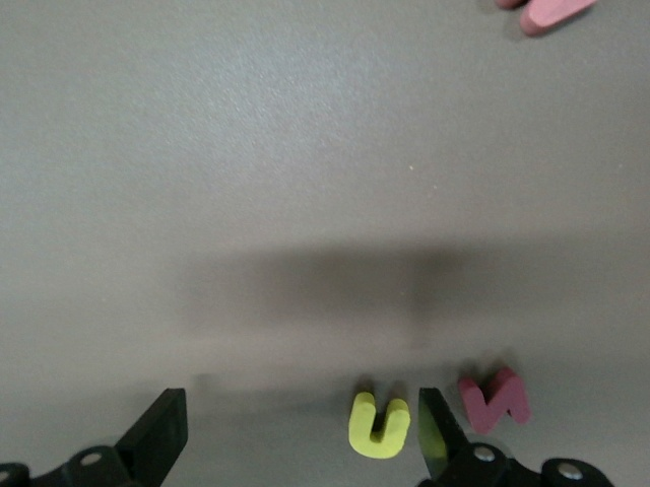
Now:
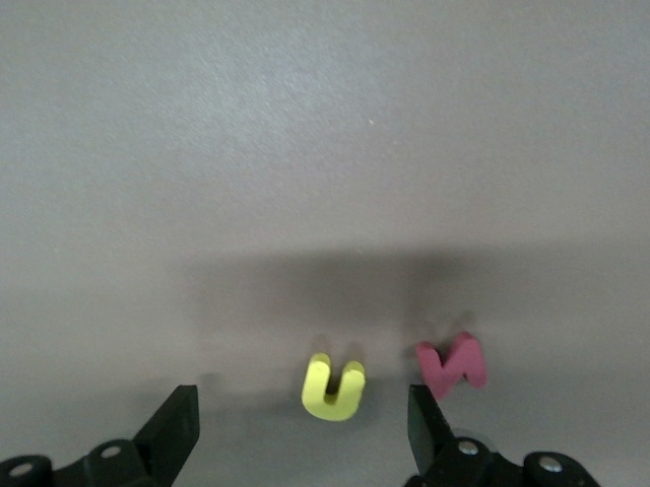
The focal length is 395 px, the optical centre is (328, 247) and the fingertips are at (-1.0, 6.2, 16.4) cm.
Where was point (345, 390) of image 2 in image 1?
[390, 428]
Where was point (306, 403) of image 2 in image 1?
[352, 440]
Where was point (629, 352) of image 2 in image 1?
out of view
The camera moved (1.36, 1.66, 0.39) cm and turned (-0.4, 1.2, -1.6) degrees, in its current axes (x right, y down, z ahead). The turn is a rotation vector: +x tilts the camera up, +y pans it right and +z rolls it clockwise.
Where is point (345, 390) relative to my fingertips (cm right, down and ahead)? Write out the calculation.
Match in image 1: (390, 428)
Lens distortion: small
With the camera's turn undone = (390, 428) rotated by (0.4, -1.2, 1.6) degrees = (376, 426)
Parallax in y = 426 - 390 = 36 px
Pixels from centre = 426 - 247 = 179 px
Depth = (focal length * move down - pixels from centre * move ahead) / parallax = (395 * 1.66 - 179 * 0.39) / 36 = (655.7 - 69.81) / 36 = 585.89 / 36 = 16.3 cm
Right of the camera = (x - centre x) * depth / focal length = (345 - 328) * 16.3 / 395 = 0.7 cm
Down from the camera = (y - centre y) * depth / focal length = (390 - 247) * 16.3 / 395 = 5.9 cm
From the fingertips = (right, down, depth) - fingertips = (0.7, 5.9, 16.3) - (-1.0, 6.2, 16.4) = (1.7, -0.3, -0.1) cm
Would the fingertips close on that exact spot? yes
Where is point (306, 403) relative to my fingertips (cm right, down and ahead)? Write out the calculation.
Match in image 1: (352, 440)
Lens distortion: small
With the camera's turn undone = (352, 440) rotated by (0.4, -1.2, 1.6) degrees = (338, 437)
Parallax in y = 437 - 403 = 34 px
Pixels from centre = 437 - 247 = 190 px
Depth = (focal length * move down - pixels from centre * move ahead) / parallax = (395 * 1.66 - 190 * 0.39) / 34 = (655.7 - 74.1) / 34 = 581.6 / 34 = 17.1 cm
Right of the camera = (x - centre x) * depth / focal length = (306 - 328) * 17.1 / 395 = -1.0 cm
Down from the camera = (y - centre y) * depth / focal length = (403 - 247) * 17.1 / 395 = 6.8 cm
From the fingertips = (right, down, depth) - fingertips = (-1.0, 6.8, 17.1) - (-1.0, 6.2, 16.4) = (0.0, 0.6, 0.7) cm
Would the fingertips close on that exact spot? maybe
